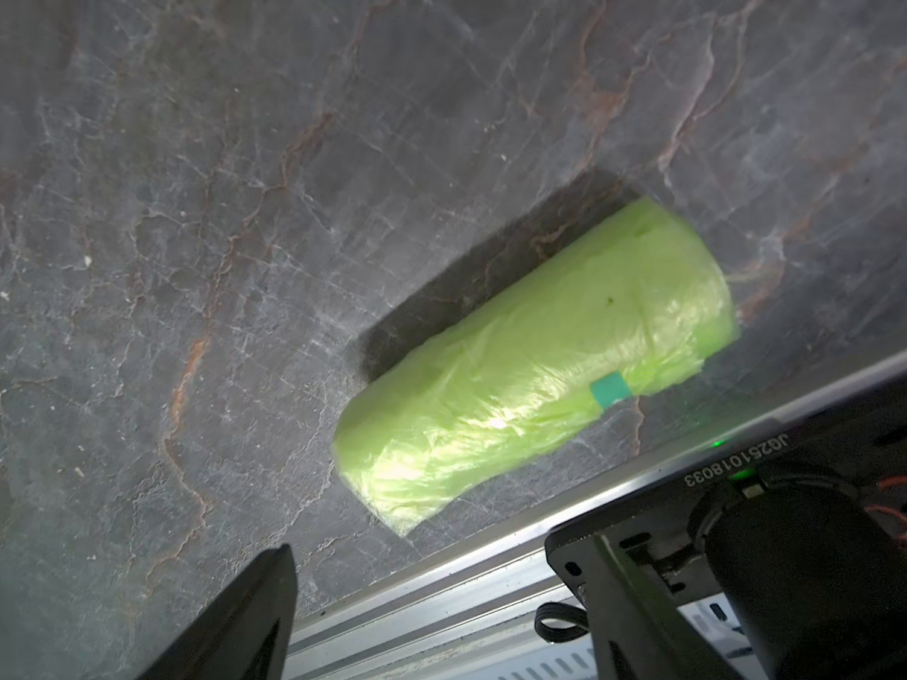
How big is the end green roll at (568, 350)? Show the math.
Real span ≈ 13.9 cm
Opposite edges: (355, 493), (711, 255)
Span in the image = sqrt((711 - 355)^2 + (493 - 255)^2) = 428 px
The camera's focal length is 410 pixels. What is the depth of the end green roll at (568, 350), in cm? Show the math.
Depth = focal length * real span / span in the image = 410 * 13.9 / 428 = 13.3 cm
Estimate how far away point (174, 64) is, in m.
0.144
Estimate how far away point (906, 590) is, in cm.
11.6
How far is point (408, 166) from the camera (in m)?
0.151
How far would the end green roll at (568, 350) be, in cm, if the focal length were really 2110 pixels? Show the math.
Depth = focal length * real span / span in the image = 2110 * 13.9 / 428 = 68.5 cm
